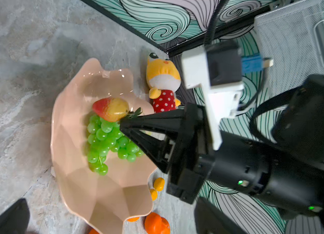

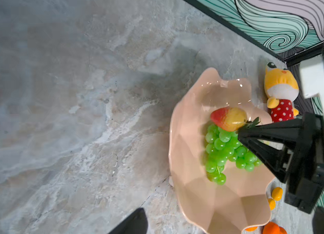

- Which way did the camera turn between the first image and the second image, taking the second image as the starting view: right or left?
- right
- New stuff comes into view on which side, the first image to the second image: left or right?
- left
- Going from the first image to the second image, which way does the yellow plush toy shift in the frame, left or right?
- right
